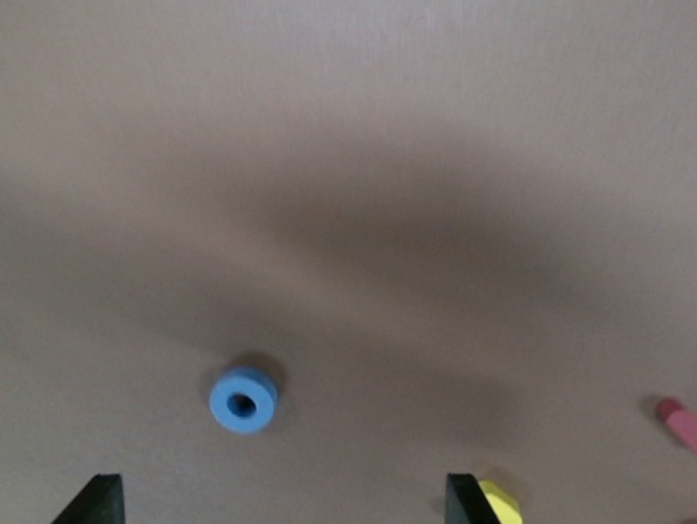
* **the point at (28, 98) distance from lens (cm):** 17.7
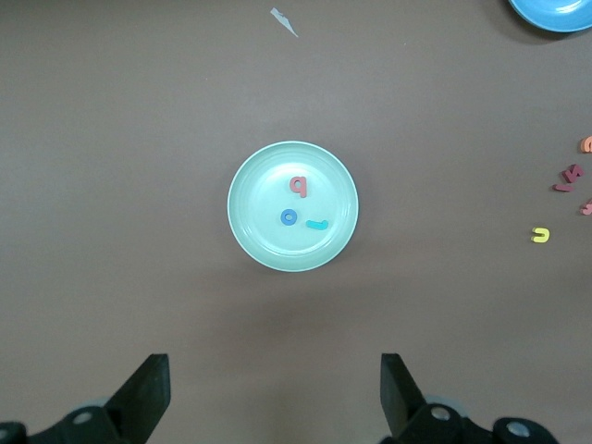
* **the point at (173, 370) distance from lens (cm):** 60.7
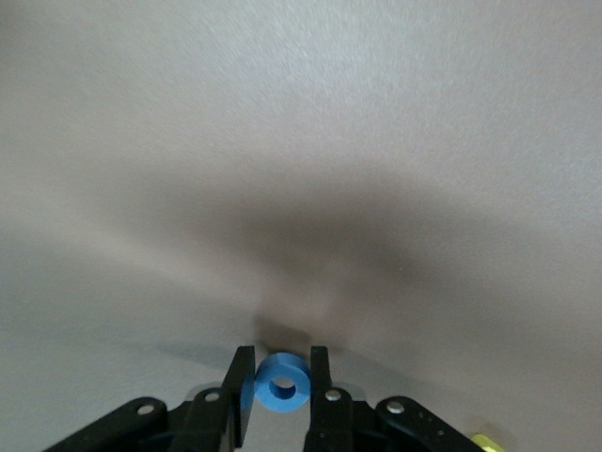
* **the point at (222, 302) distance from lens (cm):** 16.2
